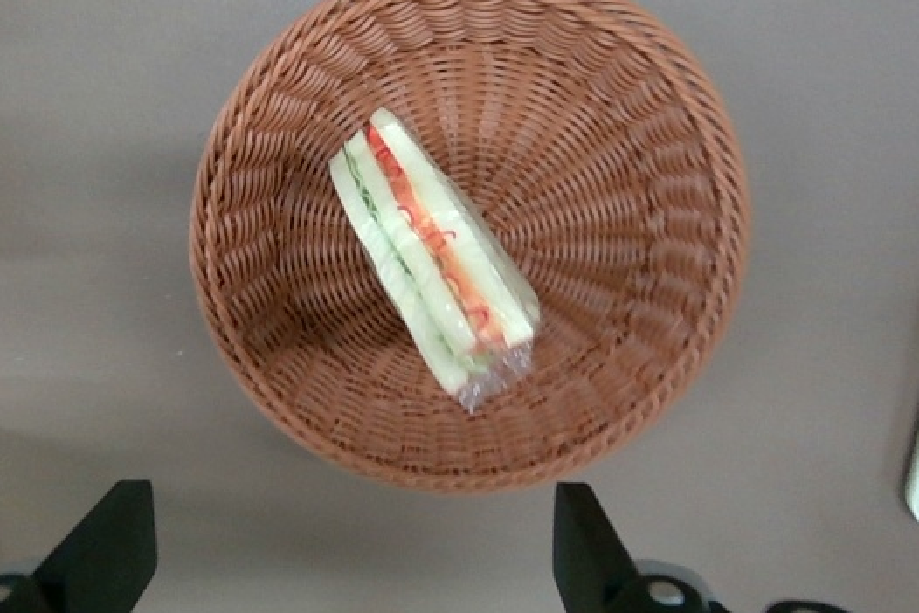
- Estimate how far from the lens the sandwich at (430,259) is. Roughly is fine.
- 31 cm
- From the wrist camera, does the basket at (614,196) show up left or right of the gripper?
- Right
- For a straight-on approach to the sandwich at (430,259), what lateral and vertical repositioning does the gripper need first? Roughly is fine.
- 2 cm to the right; 3 cm up
- I need the approach-axis distance from the fingertips to the basket at (614,196). Roughly is fine.
- 24 cm
